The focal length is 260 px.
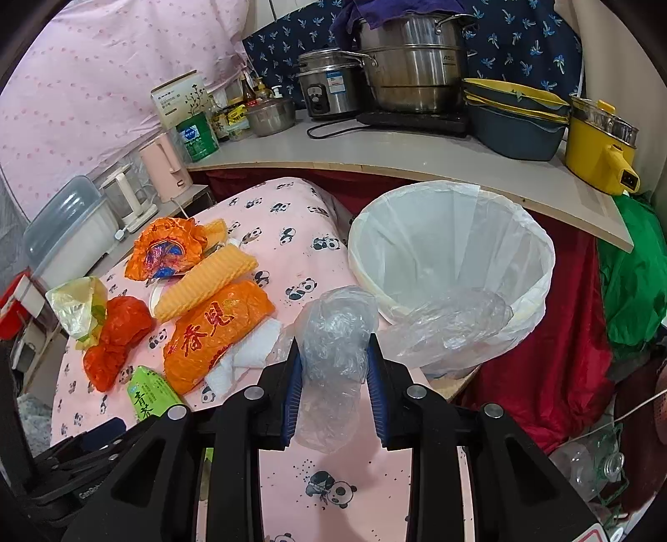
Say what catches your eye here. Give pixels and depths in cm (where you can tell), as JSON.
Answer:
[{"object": "clear plastic bag", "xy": [333, 333]}, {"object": "bin", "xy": [537, 267], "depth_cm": 22.9}]

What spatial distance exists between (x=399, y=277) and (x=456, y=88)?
1.559 ft

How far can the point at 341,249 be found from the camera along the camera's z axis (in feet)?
1.06

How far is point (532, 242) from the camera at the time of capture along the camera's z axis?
0.25 m

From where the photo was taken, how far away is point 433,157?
15.82 inches

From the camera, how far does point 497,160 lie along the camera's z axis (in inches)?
14.47

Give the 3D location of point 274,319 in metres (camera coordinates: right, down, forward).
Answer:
(-0.064, 0.041, 0.266)

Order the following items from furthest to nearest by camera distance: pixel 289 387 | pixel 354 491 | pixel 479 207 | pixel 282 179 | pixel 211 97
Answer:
1. pixel 211 97
2. pixel 282 179
3. pixel 479 207
4. pixel 354 491
5. pixel 289 387

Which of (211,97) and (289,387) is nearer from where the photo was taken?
(289,387)

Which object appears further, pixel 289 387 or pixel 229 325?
pixel 229 325

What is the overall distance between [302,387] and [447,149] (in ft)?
1.61

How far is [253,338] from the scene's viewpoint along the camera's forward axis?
0.806 ft

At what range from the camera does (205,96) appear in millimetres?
724

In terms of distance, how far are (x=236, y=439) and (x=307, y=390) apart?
0.06 metres

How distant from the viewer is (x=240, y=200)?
50.0 centimetres

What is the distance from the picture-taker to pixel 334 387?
11.5 centimetres

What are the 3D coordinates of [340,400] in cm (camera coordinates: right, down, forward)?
(0.3, 5.8, 11.6)

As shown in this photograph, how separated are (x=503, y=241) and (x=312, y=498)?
378 millimetres
